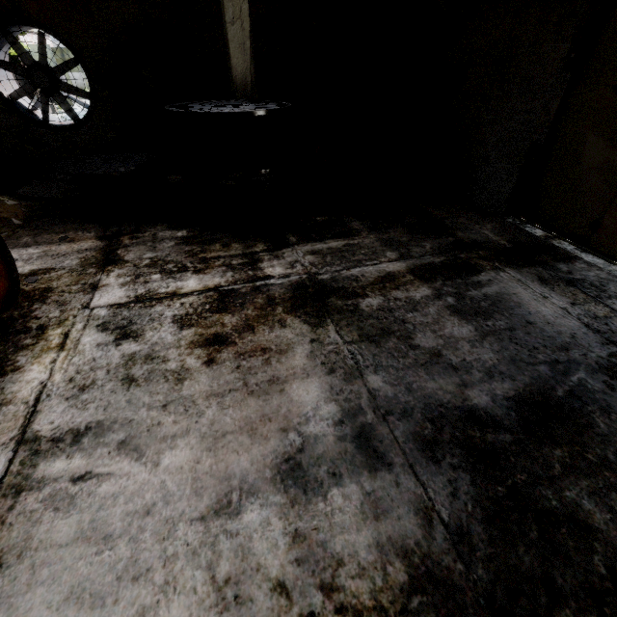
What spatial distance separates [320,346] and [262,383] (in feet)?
2.38

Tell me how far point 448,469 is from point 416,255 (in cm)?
326

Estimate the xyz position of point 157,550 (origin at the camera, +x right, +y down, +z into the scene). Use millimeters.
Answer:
(-917, 1474, 1875)

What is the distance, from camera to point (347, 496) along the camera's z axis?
211 cm

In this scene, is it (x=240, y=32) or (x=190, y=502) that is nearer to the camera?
(x=190, y=502)

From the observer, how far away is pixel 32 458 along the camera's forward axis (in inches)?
91.3

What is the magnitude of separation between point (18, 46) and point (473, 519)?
11.8m

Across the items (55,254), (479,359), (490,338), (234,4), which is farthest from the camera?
(234,4)

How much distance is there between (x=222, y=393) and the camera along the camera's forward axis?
277cm

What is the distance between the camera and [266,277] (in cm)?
429

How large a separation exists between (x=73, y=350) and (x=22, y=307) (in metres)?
1.29

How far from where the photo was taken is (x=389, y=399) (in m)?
2.71

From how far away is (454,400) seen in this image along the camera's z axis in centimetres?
271

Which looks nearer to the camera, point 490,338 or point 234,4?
point 490,338

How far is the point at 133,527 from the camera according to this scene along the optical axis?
1969 mm

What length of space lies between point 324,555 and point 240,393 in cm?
136

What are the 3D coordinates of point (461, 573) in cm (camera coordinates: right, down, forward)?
(89, 153, 179)

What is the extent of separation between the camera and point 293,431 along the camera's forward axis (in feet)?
8.14

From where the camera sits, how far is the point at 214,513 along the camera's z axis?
2.03 m

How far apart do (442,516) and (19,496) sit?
2.86 metres

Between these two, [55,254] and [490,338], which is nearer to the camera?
[490,338]

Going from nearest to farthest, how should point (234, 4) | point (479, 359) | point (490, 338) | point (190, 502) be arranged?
point (190, 502), point (479, 359), point (490, 338), point (234, 4)

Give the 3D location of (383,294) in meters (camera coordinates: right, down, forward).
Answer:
(0.96, -0.18, 3.95)
